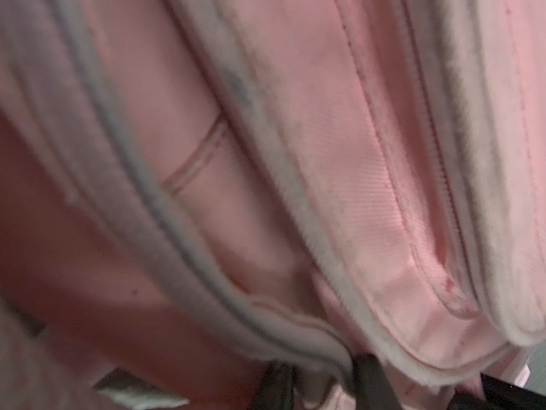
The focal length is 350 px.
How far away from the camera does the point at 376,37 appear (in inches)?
2.52

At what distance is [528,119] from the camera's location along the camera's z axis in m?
0.08

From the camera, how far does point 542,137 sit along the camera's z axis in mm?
82

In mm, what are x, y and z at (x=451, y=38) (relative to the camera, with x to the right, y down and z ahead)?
(33, -29, 58)

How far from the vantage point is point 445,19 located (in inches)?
2.24

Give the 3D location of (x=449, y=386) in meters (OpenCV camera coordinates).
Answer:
(0.065, 0.061, 0.123)

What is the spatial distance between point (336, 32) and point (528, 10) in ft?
0.15

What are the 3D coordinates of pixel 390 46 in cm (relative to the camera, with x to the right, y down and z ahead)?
(2.3, -2.9, 6.4)

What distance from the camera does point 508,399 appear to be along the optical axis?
11.5cm

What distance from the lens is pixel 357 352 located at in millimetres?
95

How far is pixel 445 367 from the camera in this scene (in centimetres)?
11.4

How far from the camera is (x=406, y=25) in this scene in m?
0.06

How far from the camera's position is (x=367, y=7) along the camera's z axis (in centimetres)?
6.1
